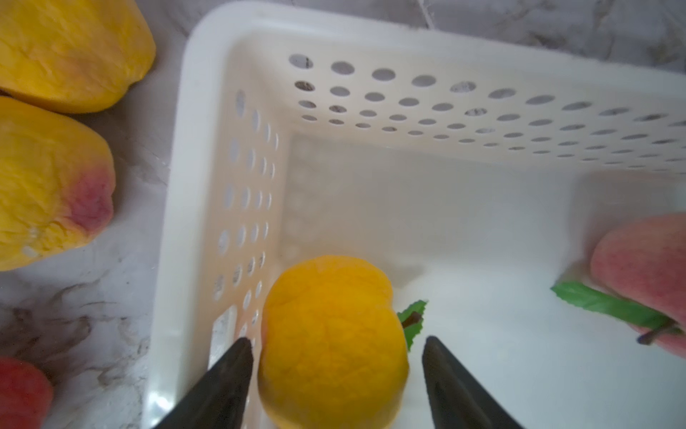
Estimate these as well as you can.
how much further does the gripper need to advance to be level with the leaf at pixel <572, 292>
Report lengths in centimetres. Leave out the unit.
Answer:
5.2
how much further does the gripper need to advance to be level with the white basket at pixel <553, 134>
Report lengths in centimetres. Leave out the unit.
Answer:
5.6
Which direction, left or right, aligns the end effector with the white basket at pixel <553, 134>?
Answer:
right
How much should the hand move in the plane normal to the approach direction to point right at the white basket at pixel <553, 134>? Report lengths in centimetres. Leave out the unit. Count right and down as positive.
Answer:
10.2, -6.8
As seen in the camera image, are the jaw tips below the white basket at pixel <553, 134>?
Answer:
yes
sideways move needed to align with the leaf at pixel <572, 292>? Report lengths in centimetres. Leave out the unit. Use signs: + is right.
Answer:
14.5
